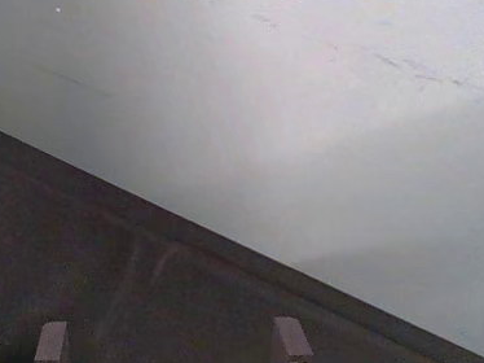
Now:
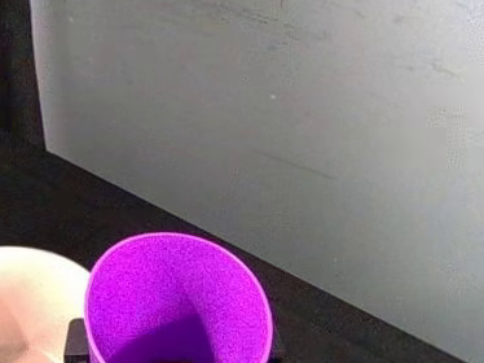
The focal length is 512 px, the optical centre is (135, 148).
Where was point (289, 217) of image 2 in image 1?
[67, 136]
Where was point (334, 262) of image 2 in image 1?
[107, 180]
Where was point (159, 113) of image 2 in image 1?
out of view
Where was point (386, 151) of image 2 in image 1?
[158, 70]
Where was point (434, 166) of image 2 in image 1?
[197, 86]
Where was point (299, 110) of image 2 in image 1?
[82, 26]
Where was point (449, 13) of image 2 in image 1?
out of view
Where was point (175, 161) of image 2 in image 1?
out of view
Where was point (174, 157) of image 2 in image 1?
out of view
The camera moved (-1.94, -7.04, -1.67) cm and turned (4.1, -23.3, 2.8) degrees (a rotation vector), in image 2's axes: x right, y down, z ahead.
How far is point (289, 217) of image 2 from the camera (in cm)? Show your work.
In image 1: (67, 136)
Lens distortion: small
Corrected for the turn = (67, 136) rotated by (-4.1, 23.3, -2.8) degrees = (280, 172)
Parallax in y = 172 - 217 = -45 px
Pixels from centre = 172 - 148 = 24 px
Depth = (focal length * move down - pixels from centre * move ahead) / parallax = (512 * (-7.04) - 24 * (-1.67)) / (-45) = (-3604.48 - (-40.08)) / (-45) = -3564.4 / (-45) = 79.2 cm
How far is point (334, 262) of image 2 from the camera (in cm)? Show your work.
In image 1: (107, 180)
Lens distortion: small
Corrected for the turn = (107, 180) rotated by (-4.1, 23.3, -2.8) degrees = (326, 217)
Parallax in y = 217 - 262 = -45 px
Pixels from centre = 217 - 148 = 69 px
Depth = (focal length * move down - pixels from centre * move ahead) / parallax = (512 * (-7.04) - 69 * (-1.67)) / (-45) = (-3604.48 - (-115.23)) / (-45) = -3489.25 / (-45) = 77.5 cm
